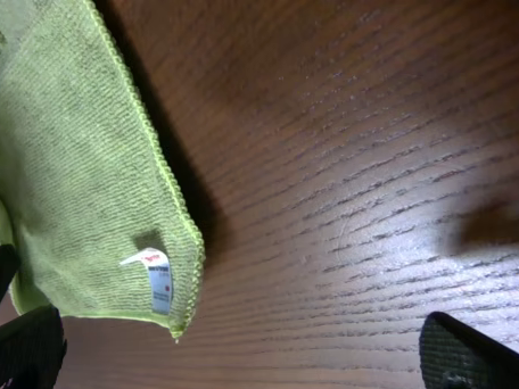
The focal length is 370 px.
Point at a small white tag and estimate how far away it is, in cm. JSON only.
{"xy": [153, 257], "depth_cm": 17.5}
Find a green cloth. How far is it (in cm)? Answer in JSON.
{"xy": [3, 72], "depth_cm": 17.7}
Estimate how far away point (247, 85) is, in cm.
11.6
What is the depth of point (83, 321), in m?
0.258
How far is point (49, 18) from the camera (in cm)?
14.6
